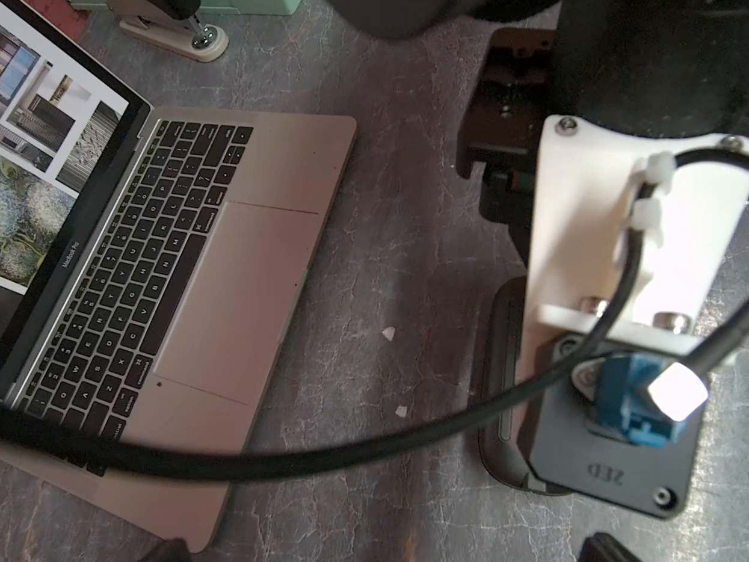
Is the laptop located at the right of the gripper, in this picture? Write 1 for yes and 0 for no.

0

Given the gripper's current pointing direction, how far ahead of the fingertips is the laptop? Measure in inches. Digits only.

10.7

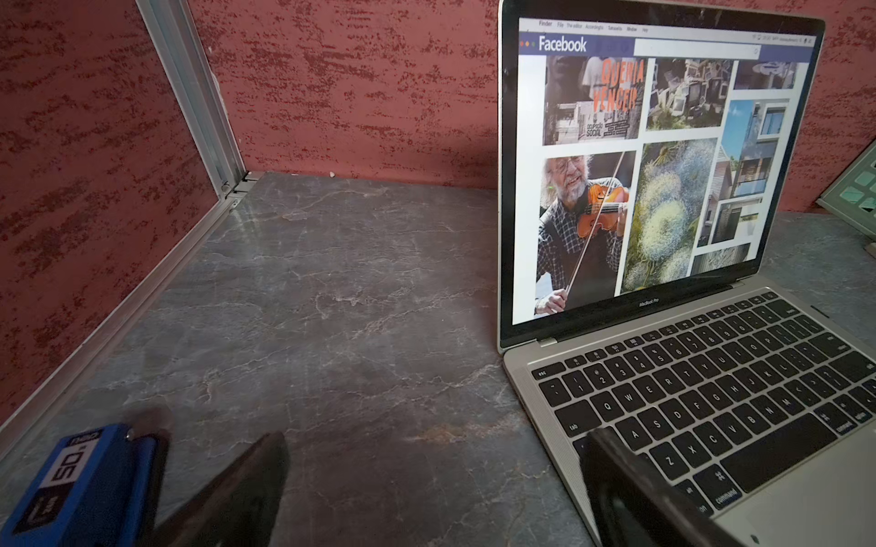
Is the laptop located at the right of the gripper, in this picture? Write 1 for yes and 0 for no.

1

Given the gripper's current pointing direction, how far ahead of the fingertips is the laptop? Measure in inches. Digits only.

5.1

